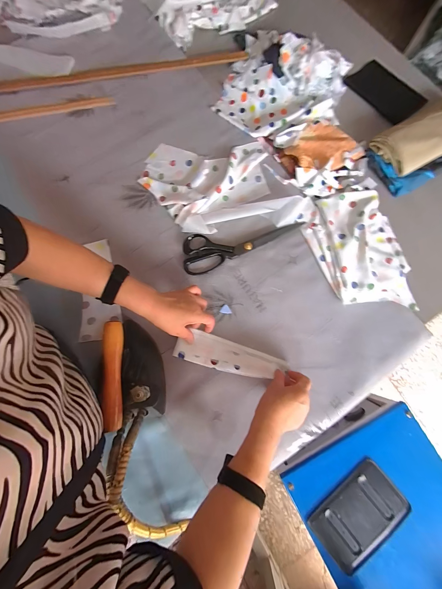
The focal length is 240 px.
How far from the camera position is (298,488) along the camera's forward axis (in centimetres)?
58.8

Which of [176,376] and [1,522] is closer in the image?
[1,522]

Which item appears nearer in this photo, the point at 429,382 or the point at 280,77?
the point at 280,77

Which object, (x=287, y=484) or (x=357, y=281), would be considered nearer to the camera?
(x=357, y=281)

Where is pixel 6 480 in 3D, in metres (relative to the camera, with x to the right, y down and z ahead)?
(-0.167, 0.145, 0.184)

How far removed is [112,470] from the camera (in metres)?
0.361

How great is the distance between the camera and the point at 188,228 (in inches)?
21.70

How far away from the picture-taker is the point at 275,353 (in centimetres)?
50.6

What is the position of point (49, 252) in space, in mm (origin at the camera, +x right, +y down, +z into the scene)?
(-235, -57, 325)

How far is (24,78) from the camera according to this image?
68.0 cm

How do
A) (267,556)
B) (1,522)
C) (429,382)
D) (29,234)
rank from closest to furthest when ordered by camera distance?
(1,522), (29,234), (267,556), (429,382)

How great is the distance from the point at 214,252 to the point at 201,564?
0.490 meters

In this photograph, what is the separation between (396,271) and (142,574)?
67.6 cm

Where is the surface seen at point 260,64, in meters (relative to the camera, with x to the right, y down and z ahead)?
(0.111, -0.654, 0.671)

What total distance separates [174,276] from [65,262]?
9.20 inches

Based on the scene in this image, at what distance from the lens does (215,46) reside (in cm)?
76.1

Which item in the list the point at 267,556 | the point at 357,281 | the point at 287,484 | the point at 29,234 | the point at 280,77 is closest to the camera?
the point at 29,234

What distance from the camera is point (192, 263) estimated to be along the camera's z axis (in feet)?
1.774

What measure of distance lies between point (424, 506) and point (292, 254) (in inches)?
26.89

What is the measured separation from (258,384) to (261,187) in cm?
46.8

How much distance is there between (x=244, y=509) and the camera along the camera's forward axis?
0.309m

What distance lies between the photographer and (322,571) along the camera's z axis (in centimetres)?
114.4

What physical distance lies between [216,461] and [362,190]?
709 millimetres
